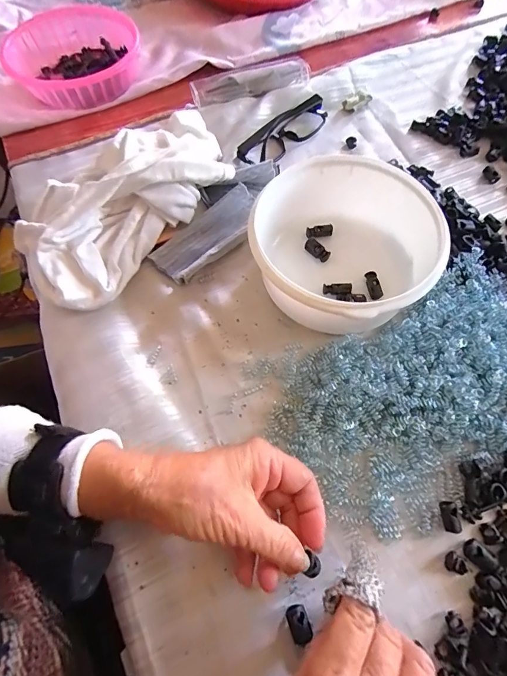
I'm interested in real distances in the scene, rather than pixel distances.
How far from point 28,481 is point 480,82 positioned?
0.66 metres

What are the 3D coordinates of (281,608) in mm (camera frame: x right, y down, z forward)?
(19, 182, 273)

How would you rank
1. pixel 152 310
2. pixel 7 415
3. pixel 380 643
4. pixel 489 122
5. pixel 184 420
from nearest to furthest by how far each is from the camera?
pixel 380 643
pixel 7 415
pixel 184 420
pixel 152 310
pixel 489 122

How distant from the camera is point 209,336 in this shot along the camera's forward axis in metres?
0.36

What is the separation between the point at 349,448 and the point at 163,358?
17.7cm

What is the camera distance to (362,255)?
37.7cm

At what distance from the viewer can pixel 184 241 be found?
0.39 m

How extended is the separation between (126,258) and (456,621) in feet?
1.26

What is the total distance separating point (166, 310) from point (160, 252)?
0.203ft

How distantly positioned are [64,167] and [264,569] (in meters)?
0.49

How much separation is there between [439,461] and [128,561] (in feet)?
0.80

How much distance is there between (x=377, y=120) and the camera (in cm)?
47.3

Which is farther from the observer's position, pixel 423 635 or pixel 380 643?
pixel 423 635

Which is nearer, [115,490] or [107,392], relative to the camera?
[115,490]

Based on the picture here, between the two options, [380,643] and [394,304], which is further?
[394,304]

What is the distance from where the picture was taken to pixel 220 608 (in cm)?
27.0

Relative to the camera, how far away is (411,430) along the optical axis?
0.31 m

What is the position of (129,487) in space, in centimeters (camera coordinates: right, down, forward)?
(-7.2, 8.6, 23.0)

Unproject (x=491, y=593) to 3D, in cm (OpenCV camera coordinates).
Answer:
(16.1, 17.0, 26.9)

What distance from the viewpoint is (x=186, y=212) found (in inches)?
14.88

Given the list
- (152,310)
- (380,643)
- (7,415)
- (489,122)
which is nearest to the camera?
(380,643)

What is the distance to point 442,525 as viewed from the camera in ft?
0.94

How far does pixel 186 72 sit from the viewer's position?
516mm
